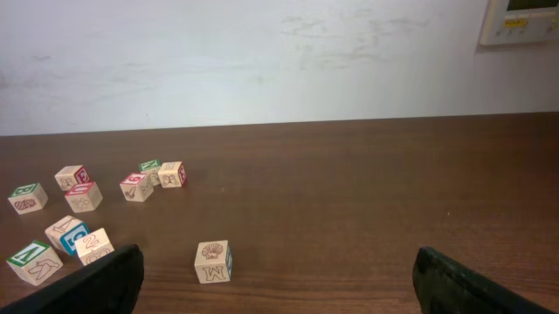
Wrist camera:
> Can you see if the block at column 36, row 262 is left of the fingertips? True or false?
true
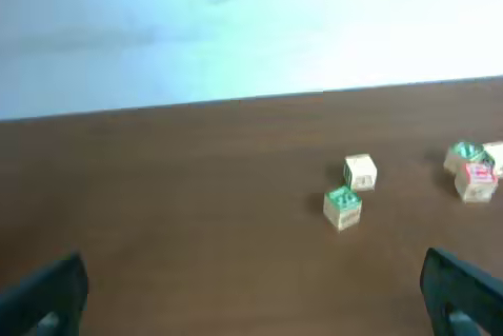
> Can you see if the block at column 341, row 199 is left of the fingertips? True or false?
false
